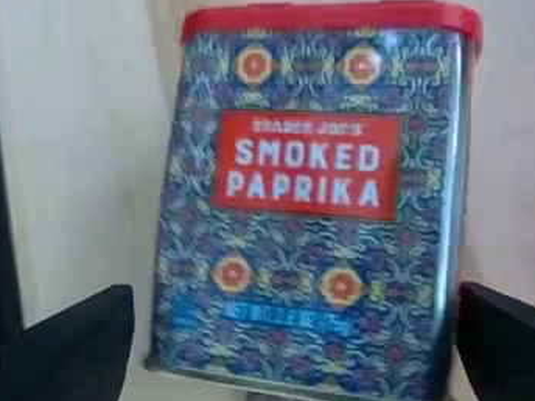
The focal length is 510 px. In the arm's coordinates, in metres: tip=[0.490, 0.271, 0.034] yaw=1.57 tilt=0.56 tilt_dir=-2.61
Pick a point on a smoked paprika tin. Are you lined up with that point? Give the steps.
Smoked paprika tin: pixel (318, 204)
Going straight down, the gripper lands at: (306, 310)
Gap right in the image ~ 0.005 m
Gap up in the image ~ 0.022 m
Image right, in the arm's axes = (cos(yaw), sin(yaw)) = (cos(1.57), sin(1.57)) = (0.001, 1.000)
Image up, in the arm's axes = (-sin(yaw), cos(yaw)) = (-1.000, 0.001)
Move = gap right * image right + gap up * image up = 0.005 * (0.001, 1.000) + 0.022 * (-1.000, 0.001) = (-0.022, 0.005) m
Target = tip + move = (0.490, 0.271) + (-0.022, 0.005) = (0.468, 0.276) m
Distance to move = sqrt((-0.022)**2 + 0.005**2) = 0.023 m
Lined up (within 0.02 m)? 0.023 >= 0.02, so no
